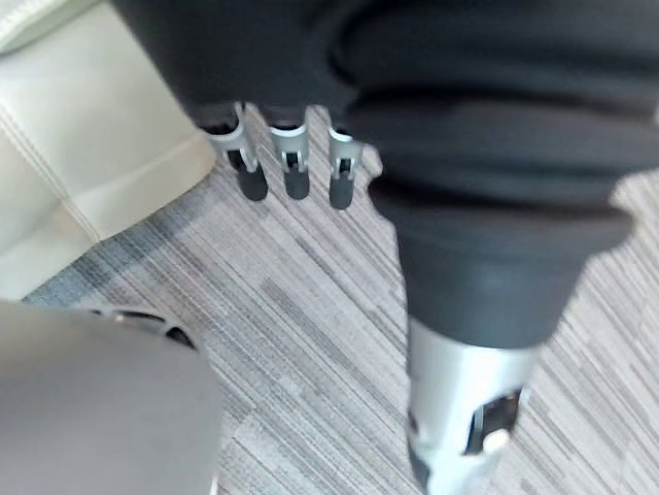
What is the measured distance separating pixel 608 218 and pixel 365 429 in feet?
2.179

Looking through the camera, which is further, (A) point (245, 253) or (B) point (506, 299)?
(A) point (245, 253)

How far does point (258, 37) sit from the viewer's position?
6.2 centimetres

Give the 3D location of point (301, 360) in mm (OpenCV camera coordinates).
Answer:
(-70, 201, 602)

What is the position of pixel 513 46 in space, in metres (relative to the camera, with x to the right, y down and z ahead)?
(0.028, -0.034, 0.050)

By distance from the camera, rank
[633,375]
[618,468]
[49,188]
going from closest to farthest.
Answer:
[49,188]
[618,468]
[633,375]

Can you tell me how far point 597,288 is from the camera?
111.1cm

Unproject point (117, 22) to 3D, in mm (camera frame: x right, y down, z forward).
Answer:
(-145, -156, 205)

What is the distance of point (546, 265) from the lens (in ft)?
0.220

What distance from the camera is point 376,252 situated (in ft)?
2.430

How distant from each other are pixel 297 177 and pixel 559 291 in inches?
6.26

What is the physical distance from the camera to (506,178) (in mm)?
61

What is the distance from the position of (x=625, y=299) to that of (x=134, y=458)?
157.9cm

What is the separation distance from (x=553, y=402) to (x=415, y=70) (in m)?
1.102

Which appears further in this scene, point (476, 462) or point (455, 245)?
point (476, 462)

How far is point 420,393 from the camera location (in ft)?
0.436

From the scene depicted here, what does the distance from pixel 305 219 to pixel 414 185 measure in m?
0.623

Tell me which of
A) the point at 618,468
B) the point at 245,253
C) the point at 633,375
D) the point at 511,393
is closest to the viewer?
the point at 511,393

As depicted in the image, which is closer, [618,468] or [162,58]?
[162,58]

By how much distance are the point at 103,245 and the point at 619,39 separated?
628 millimetres

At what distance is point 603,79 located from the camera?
0.236ft

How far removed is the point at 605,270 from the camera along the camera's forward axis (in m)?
1.158

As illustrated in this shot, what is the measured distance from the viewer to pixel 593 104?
0.074m
